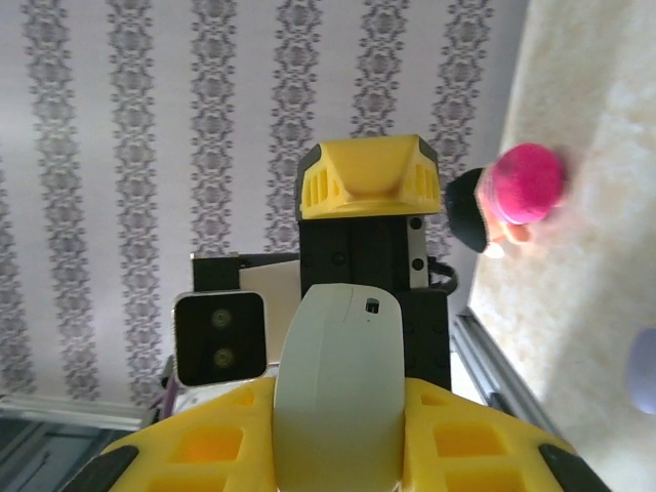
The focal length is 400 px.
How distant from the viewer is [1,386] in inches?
33.23

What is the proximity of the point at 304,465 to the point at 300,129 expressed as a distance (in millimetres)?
654

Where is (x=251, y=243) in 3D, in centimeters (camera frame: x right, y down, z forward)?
(-14.1, -1.3, 74.2)

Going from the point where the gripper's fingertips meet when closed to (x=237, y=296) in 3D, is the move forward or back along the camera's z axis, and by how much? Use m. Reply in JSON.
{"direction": "forward", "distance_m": 0.093}

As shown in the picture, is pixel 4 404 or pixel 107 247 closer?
pixel 107 247

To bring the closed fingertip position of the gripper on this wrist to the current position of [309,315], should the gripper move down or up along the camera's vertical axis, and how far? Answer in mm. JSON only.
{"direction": "up", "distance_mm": 20}

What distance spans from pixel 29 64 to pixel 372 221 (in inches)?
29.40

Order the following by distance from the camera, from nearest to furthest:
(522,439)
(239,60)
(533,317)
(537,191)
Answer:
(522,439)
(537,191)
(533,317)
(239,60)

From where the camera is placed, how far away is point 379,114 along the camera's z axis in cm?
67.4

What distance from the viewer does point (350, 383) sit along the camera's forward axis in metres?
0.083

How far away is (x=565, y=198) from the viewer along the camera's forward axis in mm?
438

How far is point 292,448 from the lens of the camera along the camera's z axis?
80 millimetres

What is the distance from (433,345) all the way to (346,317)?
0.347 ft

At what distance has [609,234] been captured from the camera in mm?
364

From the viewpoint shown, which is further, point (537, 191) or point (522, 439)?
point (537, 191)

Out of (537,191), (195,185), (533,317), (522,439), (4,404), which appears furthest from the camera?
(4,404)

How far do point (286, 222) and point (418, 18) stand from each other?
397 millimetres

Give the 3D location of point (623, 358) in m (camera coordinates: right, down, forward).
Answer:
(0.246, 0.090, 0.332)

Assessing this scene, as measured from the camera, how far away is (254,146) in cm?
69.2

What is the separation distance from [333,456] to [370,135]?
2.142 feet

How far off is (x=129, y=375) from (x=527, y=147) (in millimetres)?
828

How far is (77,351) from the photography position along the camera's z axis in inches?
31.98

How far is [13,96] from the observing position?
66.8 cm

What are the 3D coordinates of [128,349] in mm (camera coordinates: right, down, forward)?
(-403, 199, 808)

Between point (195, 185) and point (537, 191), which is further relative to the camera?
point (195, 185)

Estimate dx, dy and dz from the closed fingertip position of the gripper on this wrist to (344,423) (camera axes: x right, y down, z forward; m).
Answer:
(0.003, -0.001, -0.014)

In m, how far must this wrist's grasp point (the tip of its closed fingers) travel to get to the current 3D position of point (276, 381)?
0.014
